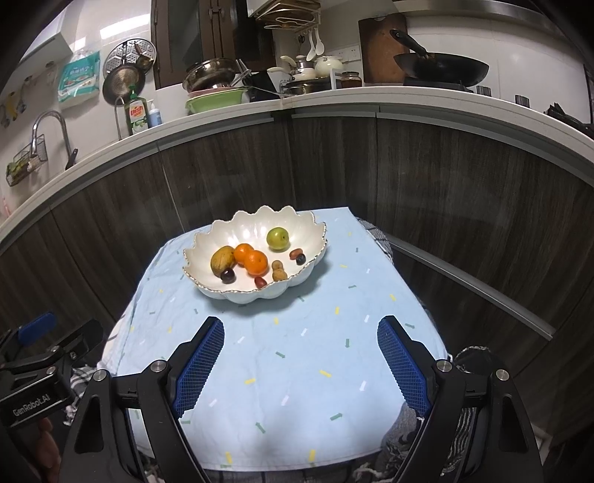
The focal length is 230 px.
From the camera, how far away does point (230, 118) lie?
0.600 meters

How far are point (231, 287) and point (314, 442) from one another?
304 millimetres

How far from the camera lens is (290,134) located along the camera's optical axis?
0.736 metres

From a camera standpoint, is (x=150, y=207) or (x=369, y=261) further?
(x=150, y=207)

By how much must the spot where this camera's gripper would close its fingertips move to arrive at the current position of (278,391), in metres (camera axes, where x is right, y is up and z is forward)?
(-0.029, -0.134, 0.122)

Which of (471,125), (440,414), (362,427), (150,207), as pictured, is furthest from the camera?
(150,207)

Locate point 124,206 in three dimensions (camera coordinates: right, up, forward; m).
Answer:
(-0.515, 0.145, 0.512)

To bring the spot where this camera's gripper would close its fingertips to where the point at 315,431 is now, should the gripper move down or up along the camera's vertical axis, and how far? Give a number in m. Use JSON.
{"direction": "down", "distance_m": 0.161}

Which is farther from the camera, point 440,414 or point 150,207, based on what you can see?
point 150,207

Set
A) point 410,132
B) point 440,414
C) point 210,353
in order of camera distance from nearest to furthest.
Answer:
1. point 440,414
2. point 210,353
3. point 410,132

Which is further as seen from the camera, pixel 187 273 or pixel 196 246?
pixel 196 246

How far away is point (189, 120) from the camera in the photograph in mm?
515

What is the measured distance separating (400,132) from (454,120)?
136 millimetres

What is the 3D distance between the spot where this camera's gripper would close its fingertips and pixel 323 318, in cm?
22.5

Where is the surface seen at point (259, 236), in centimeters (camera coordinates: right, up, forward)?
(-9.6, 4.5, 53.4)

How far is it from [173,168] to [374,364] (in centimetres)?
68.8

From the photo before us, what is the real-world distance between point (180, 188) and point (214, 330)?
2.124ft

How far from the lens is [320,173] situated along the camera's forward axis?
2.317 feet

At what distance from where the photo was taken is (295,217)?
512 millimetres

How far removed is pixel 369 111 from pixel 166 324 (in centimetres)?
63.4

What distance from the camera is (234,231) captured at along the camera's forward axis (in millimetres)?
528

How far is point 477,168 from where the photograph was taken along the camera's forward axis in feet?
1.036

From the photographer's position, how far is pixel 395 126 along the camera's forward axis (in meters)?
0.422

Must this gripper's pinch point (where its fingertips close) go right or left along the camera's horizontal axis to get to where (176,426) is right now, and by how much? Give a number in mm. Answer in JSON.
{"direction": "left", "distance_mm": 37}

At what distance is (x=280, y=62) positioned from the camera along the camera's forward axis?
1.030 m

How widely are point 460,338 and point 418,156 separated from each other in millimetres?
493

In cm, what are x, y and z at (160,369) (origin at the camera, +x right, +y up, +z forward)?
(-5.2, -4.3, 6.7)
